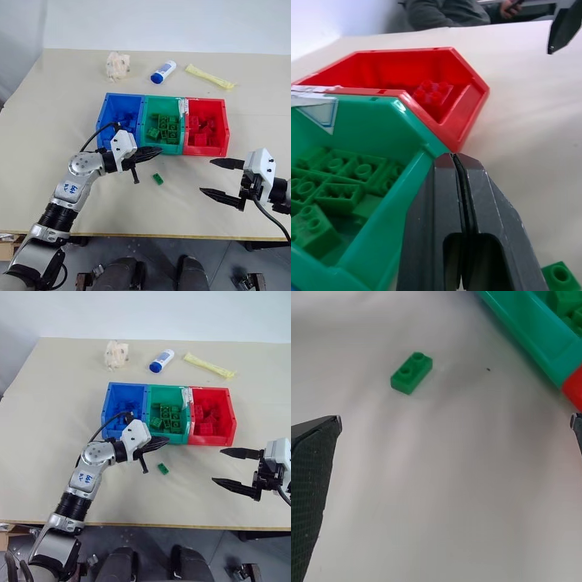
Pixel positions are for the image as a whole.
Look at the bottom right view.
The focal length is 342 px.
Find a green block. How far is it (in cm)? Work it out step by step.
Pixel: (410, 373)
Edge pixels: (397, 390), (425, 355)
Size in pixels = sqrt((425 - 397)^2 + (390 - 355)^2) = 45 px
Physical size: about 3.2 cm
Distance from the camera = focal length * physical size / size in pixels = 342 * 3.2 / 45 = 24.3 cm
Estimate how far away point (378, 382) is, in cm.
24.5
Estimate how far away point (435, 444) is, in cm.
21.8
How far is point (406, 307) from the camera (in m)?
0.30
